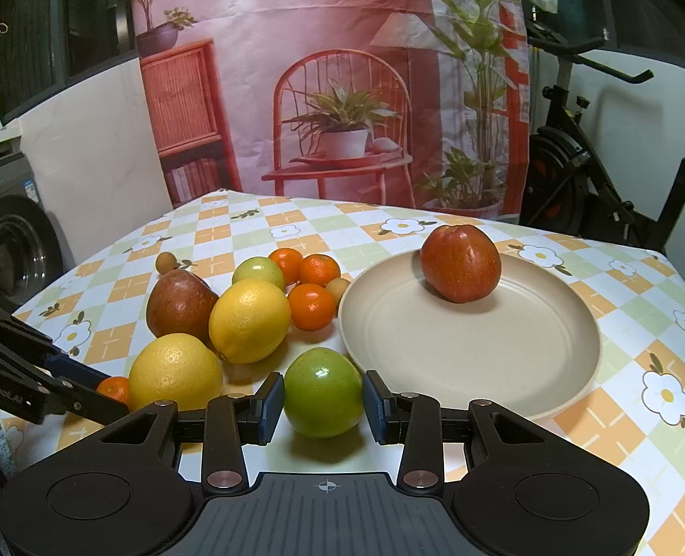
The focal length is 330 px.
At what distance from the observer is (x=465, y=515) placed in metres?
0.041

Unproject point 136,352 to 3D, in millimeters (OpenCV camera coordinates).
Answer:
(-179, 63, 245)

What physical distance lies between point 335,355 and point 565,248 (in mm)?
359

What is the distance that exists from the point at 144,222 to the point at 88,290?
0.913m

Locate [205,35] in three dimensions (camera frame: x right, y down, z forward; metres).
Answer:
(-0.349, -0.657, 0.653)

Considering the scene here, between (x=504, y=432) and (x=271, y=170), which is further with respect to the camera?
(x=271, y=170)

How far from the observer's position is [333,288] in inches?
10.51

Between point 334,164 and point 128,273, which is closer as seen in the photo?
point 128,273

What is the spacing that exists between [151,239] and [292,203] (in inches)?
9.65

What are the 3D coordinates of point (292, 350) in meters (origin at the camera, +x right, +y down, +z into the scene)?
(-0.037, 0.054, 0.241)

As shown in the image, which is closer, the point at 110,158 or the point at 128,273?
the point at 128,273

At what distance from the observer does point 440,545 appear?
36mm

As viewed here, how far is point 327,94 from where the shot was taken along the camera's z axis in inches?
32.88

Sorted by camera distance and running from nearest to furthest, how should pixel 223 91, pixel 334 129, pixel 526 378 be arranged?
pixel 526 378 < pixel 223 91 < pixel 334 129

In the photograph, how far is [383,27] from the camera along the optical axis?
76.1 centimetres

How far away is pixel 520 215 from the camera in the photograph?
1274 millimetres

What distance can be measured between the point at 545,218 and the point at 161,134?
4.516 feet

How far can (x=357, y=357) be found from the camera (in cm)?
19.9

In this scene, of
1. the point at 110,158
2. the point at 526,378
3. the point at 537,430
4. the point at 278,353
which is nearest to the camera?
the point at 537,430

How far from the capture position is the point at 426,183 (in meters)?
1.052

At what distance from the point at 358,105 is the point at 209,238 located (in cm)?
65.8

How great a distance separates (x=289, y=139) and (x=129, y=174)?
0.665 meters

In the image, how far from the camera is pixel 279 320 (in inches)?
8.59
